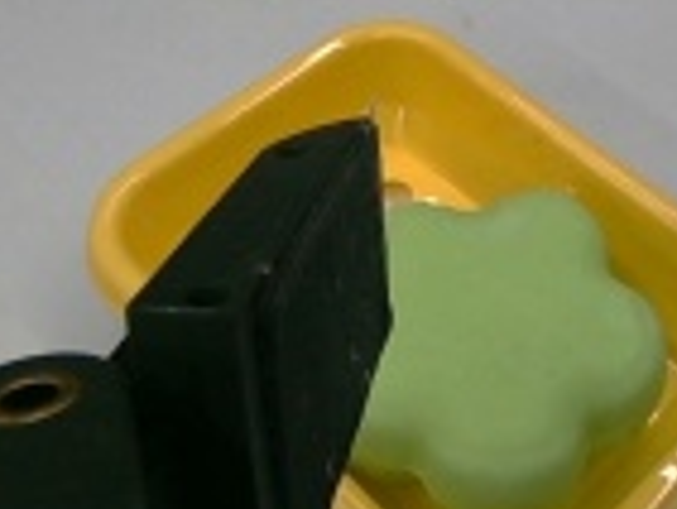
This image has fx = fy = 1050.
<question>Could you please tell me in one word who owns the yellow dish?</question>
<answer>Unknown</answer>
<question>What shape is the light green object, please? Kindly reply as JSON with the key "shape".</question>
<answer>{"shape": "flower"}</answer>
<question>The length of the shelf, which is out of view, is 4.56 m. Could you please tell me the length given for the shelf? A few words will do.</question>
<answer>It is 4.56 m.</answer>
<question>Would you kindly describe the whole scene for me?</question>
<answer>A yellow dish with rounded corners and a glossy finish sits on a plain grey surface, holding a light green object with a scalloped outline. A dark gripper part reaches in from the lower left and covers part of the dish and the green object.</answer>
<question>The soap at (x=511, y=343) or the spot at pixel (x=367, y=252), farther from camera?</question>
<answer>The soap at (x=511, y=343)</answer>
